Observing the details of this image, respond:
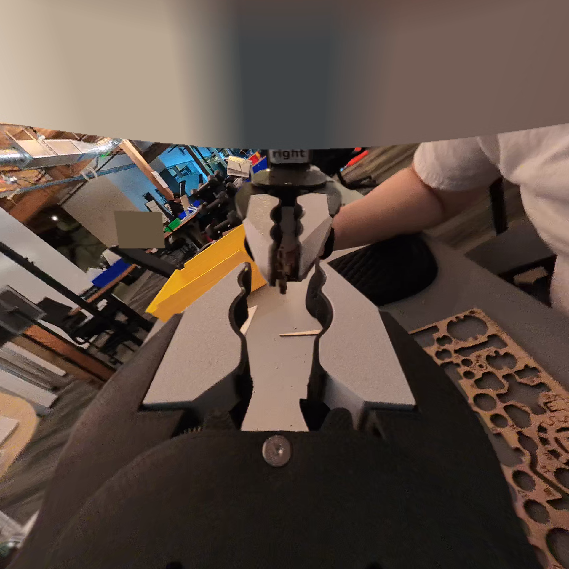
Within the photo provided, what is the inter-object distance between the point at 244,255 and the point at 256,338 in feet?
0.575

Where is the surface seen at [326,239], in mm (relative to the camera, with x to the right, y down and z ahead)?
(30, -33, 174)

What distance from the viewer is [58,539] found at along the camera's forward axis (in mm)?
41

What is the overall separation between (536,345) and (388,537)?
23.3cm

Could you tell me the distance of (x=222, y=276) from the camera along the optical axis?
515mm

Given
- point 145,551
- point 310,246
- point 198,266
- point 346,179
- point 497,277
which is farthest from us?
point 346,179

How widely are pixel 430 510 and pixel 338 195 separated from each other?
20.3 cm

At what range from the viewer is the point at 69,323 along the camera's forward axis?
2180 mm

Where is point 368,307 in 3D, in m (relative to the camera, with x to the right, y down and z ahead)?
(0.034, 0.009, 0.096)

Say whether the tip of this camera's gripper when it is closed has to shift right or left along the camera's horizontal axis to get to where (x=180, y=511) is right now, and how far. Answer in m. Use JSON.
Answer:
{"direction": "left", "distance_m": 0.018}

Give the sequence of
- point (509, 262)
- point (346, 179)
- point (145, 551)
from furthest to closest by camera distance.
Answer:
1. point (346, 179)
2. point (509, 262)
3. point (145, 551)

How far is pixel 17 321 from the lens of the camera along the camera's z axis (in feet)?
5.622

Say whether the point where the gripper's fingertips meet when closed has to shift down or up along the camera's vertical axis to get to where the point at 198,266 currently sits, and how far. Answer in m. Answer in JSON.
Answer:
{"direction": "up", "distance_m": 0.041}

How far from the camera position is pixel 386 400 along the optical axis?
0.208ft

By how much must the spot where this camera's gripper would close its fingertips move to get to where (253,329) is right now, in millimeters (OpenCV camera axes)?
(-56, 96, 282)

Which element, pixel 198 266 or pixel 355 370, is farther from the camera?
pixel 198 266

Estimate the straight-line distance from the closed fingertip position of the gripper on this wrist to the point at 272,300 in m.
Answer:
0.327

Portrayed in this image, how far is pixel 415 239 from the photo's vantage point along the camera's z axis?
0.334 metres

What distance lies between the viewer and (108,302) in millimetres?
2185

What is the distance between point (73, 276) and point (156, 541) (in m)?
6.457

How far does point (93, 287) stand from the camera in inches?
86.98

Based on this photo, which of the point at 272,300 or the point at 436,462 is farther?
the point at 272,300

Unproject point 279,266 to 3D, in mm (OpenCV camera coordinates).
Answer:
(-3, -11, 148)

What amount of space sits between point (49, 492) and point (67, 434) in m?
3.359

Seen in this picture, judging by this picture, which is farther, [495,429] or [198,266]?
[198,266]

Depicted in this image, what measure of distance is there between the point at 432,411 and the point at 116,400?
82 millimetres

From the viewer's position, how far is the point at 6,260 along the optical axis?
13.149 feet
